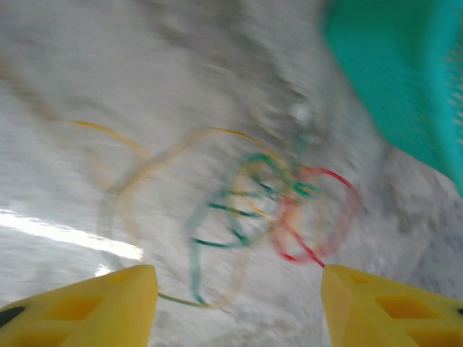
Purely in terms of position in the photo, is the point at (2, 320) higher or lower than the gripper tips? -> The point at (2, 320) is lower in the photo.
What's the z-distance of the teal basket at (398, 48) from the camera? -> The depth is 16.5 cm.
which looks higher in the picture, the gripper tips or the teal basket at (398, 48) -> The teal basket at (398, 48) is higher in the picture.
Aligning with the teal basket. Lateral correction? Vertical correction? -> You'd go 9.3 cm to the right and 6.7 cm up.
